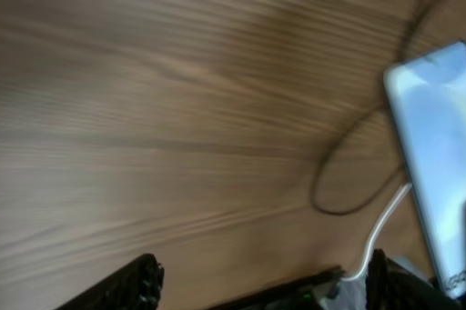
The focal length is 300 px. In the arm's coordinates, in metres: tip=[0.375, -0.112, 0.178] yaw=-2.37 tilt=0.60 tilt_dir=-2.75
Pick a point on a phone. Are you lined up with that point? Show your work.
Phone: at (435, 95)
Going straight down, the gripper lands at: (131, 75)
Gap right in the picture: about 0.153 m
Gap up in the picture: about 0.006 m (measured in the arm's xy plane; from this camera angle, the point appears below the landing spot)
Picture right, in the arm's axes = (cos(yaw), sin(yaw)) = (cos(-2.37), sin(-2.37)) = (-0.717, -0.697)
Picture up, in the arm's axes = (-sin(yaw), cos(yaw)) = (0.697, -0.717)
Move = gap right * picture right + gap up * picture up = 0.153 * (-0.717, -0.697) + 0.006 * (0.697, -0.717) = (-0.106, -0.111) m
New position = tip + move = (0.375, -0.112) + (-0.106, -0.111) = (0.269, -0.223) m
Distance to move = sqrt((-0.106)^2 + (-0.111)^2) = 0.153 m
Lined up (within 0.02 m)? 0.153 >= 0.02, so no
